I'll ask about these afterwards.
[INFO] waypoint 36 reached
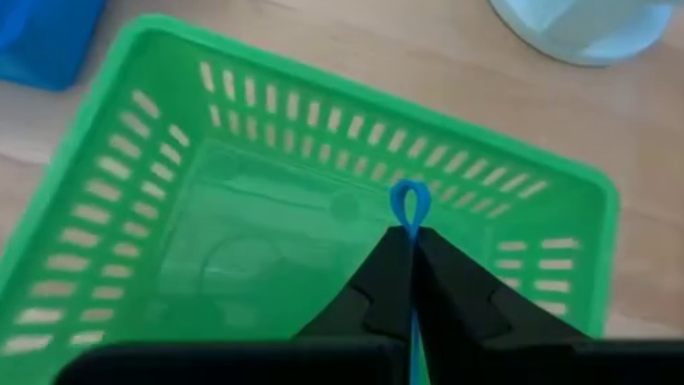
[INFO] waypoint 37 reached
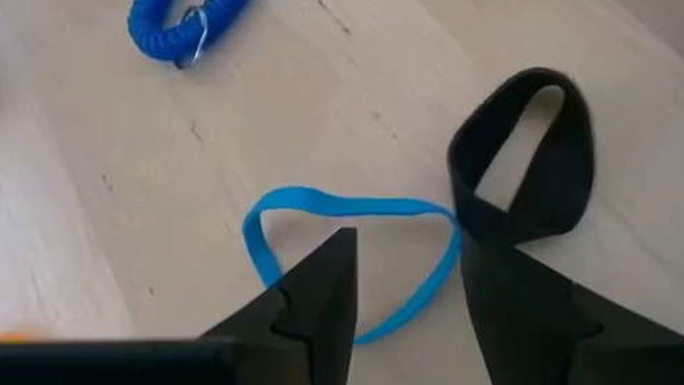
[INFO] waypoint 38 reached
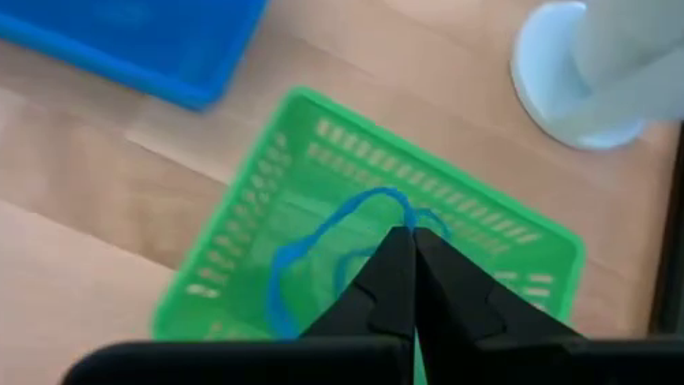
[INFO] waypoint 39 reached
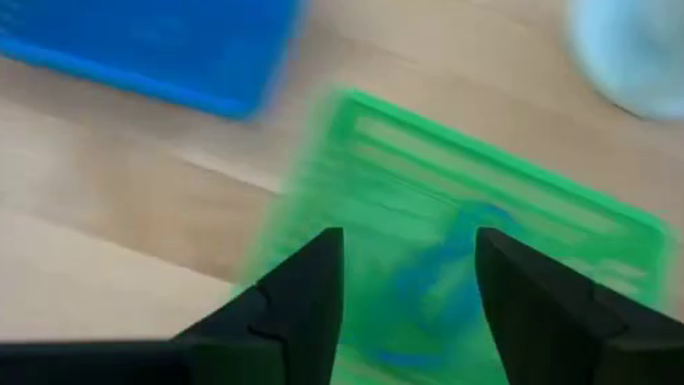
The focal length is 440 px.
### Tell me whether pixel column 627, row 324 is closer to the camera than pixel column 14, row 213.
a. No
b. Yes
b. Yes

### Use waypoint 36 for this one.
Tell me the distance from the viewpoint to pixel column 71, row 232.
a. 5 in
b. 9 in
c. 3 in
a. 5 in

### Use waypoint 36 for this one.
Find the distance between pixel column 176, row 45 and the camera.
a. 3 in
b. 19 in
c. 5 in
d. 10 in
c. 5 in

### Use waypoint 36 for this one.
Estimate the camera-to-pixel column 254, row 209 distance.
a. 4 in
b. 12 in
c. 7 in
c. 7 in

